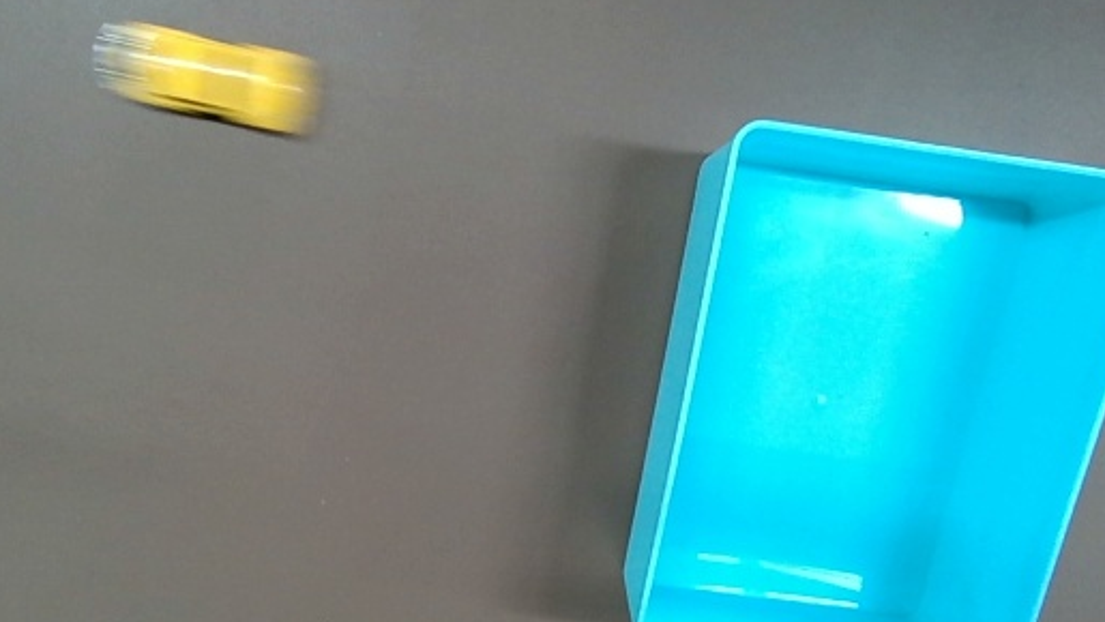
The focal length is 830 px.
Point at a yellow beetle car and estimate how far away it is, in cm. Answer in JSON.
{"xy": [254, 86], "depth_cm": 52.2}
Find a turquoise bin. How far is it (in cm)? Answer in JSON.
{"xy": [904, 314], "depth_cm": 54.8}
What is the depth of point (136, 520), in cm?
59.2
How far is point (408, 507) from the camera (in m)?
0.59
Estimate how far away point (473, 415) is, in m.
0.57
